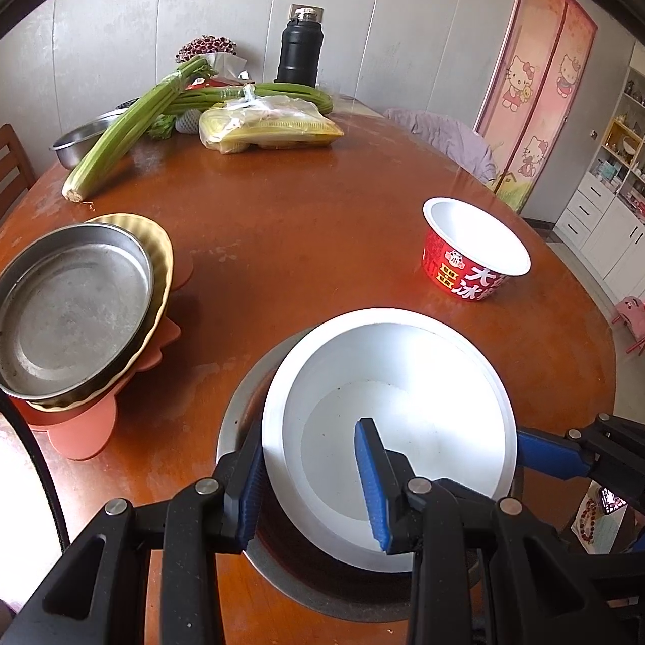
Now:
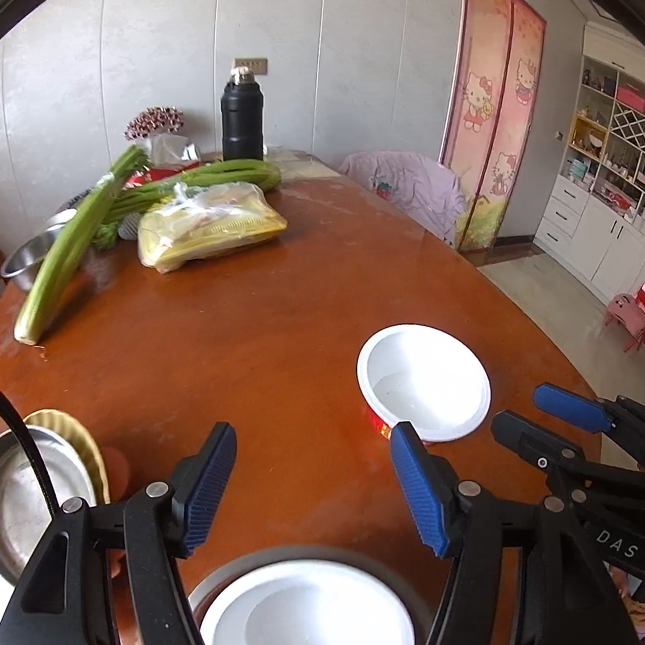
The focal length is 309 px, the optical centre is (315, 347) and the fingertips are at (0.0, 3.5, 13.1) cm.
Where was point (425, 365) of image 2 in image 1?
[475, 233]
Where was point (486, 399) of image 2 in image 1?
[528, 263]
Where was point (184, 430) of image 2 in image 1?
[247, 255]
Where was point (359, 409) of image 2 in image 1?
[412, 266]
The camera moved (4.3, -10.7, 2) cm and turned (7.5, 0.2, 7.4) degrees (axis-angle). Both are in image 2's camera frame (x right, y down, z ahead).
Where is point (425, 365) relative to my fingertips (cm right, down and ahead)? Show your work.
Same point in image 1: (475, 233)
Lens distortion: too large to triangulate
Depth ≈ 27.0 cm
Right of the camera ≈ 10.1 cm
Down from the camera ≈ 1.6 cm
From the fingertips = (right, down, depth) - fingertips = (10.1, 1.6, 27.0) - (0.0, 3.5, 13.1) = (10.1, -1.9, 13.9) cm
Between the fingers? no
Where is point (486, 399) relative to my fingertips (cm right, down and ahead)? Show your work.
Same point in image 1: (528, 263)
Lens distortion: too large to triangulate
Depth ≈ 20.9 cm
Right of the camera ≈ 13.1 cm
Down from the camera ≈ 4.0 cm
From the fingertips = (right, down, depth) - fingertips = (13.1, 4.0, 20.9) - (0.0, 3.5, 13.1) = (13.1, 0.5, 7.8) cm
Between the fingers? no
